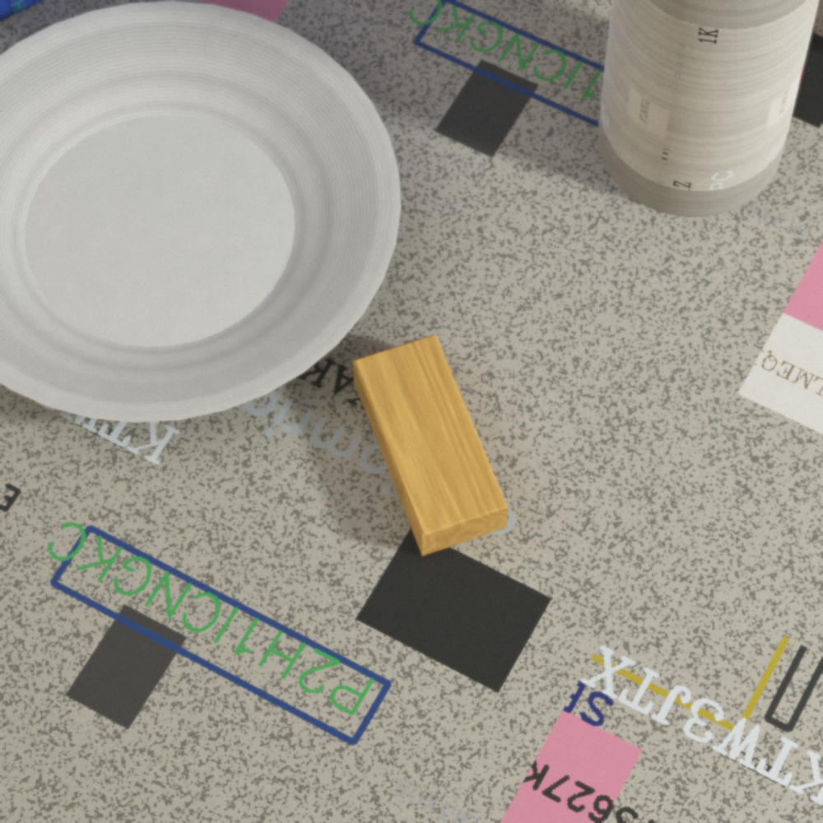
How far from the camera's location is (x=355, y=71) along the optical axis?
0.745 meters

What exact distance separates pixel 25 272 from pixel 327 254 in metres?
0.090

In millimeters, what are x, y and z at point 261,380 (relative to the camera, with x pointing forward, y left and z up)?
(676, 43, 9)

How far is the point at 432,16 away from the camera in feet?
2.475

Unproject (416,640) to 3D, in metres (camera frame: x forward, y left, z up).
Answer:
(0.659, -0.001, -0.063)

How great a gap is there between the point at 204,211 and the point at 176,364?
0.181 feet

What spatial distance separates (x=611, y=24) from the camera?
676 mm

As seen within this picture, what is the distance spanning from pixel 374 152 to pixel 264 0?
80mm

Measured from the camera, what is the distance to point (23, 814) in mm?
638

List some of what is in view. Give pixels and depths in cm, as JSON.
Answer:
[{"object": "block", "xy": [430, 444], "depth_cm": 67.0}]

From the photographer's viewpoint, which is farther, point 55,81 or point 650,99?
point 55,81

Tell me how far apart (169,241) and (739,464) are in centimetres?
18.2

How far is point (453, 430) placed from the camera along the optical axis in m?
0.672

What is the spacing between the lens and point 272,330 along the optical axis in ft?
2.270

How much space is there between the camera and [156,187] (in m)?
0.722

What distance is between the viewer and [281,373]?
676mm
